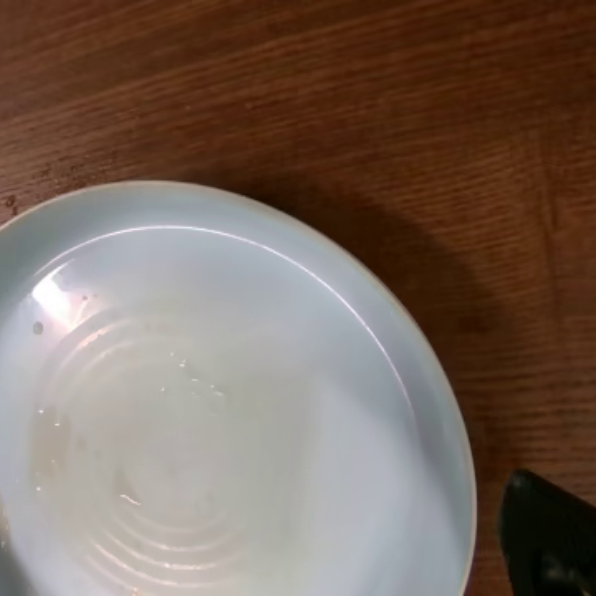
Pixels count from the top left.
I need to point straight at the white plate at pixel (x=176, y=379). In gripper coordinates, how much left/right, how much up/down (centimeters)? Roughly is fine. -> Aligning the claw with the white plate at pixel (x=176, y=379) in the gripper's frame takes 2 cm left and 3 cm down.
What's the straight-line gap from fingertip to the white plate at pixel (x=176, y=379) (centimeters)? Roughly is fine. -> The Euclidean distance from the gripper fingertips to the white plate at pixel (x=176, y=379) is 9 cm.
